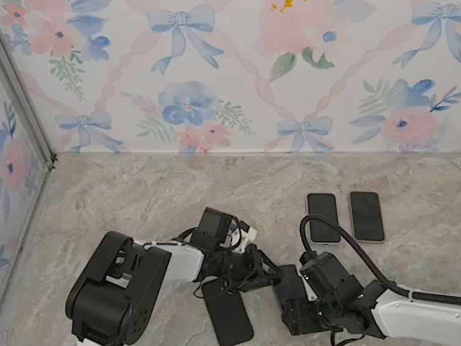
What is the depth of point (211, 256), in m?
0.78
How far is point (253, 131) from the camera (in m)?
1.22
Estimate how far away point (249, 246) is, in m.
0.94
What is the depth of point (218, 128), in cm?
120.6
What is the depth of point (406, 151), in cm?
127.5
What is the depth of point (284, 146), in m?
1.25
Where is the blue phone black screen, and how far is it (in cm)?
(323, 207), 112.2 cm
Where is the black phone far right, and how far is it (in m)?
(367, 225), 1.086 m
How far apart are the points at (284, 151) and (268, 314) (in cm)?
49.2
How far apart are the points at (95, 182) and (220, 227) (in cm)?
46.2
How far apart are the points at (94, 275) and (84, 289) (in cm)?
2.0
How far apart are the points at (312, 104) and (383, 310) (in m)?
0.65
